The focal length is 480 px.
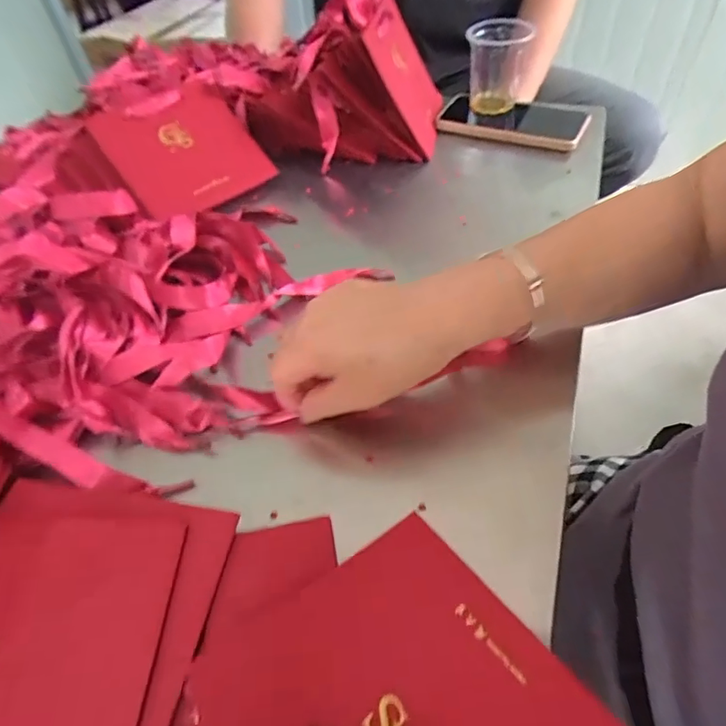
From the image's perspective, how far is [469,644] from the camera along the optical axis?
230 mm

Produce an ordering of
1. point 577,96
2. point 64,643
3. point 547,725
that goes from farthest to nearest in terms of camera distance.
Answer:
point 577,96 > point 64,643 > point 547,725

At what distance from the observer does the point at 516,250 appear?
0.993 ft

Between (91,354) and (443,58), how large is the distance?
90.7cm

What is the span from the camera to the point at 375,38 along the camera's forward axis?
48.8 centimetres

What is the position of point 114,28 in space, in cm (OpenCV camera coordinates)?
(-108.2, -145.9, 209.7)

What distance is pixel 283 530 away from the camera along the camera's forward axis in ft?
0.904

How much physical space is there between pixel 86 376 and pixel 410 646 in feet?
0.893

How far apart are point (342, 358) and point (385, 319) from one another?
0.034 m

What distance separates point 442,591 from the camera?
0.816 feet

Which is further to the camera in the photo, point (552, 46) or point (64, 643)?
point (552, 46)

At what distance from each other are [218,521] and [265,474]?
0.149m

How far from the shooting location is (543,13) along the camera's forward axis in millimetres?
891

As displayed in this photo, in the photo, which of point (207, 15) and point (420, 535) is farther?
point (207, 15)

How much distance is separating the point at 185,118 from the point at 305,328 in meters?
0.372

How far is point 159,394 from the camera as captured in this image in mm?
331

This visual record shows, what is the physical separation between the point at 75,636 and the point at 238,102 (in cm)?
52.5

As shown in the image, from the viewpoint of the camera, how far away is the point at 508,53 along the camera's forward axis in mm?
537

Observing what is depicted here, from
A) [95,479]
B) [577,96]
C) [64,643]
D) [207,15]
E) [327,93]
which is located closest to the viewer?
[64,643]

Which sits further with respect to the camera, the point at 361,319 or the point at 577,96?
the point at 577,96

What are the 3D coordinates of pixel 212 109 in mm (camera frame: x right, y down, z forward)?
(-166, -279, 531)

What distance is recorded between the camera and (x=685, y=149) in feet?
5.946

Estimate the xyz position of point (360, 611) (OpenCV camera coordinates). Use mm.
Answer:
(-1, 122, 236)
